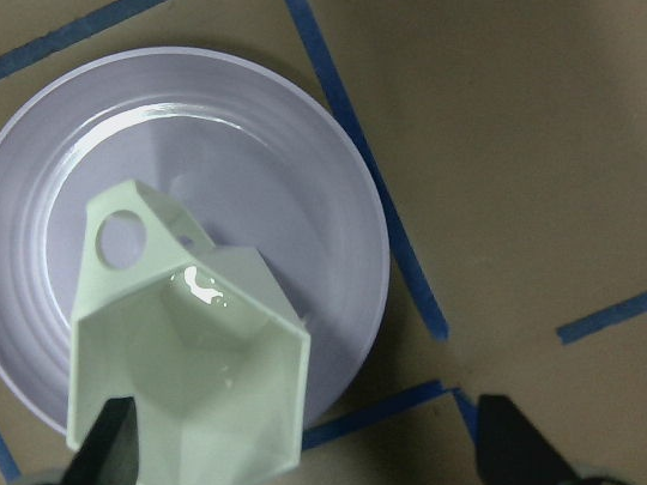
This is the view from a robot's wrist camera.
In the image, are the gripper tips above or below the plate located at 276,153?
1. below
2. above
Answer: 1
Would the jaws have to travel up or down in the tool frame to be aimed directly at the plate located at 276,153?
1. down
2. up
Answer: 2
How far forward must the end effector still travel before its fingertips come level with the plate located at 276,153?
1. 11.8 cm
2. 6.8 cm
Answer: 1
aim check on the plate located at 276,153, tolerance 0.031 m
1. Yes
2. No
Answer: 2
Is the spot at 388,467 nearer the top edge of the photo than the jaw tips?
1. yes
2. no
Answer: 2
